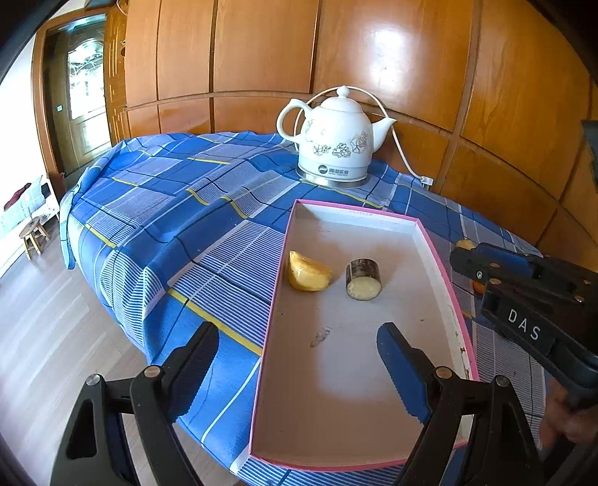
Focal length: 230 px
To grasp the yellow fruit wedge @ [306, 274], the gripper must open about 4.4 centimeters.
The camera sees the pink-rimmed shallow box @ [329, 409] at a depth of 15.1 centimeters.
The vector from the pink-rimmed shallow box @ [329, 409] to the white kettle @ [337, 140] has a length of 39.4 centimeters.
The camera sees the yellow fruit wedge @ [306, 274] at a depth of 22.0 centimeters.
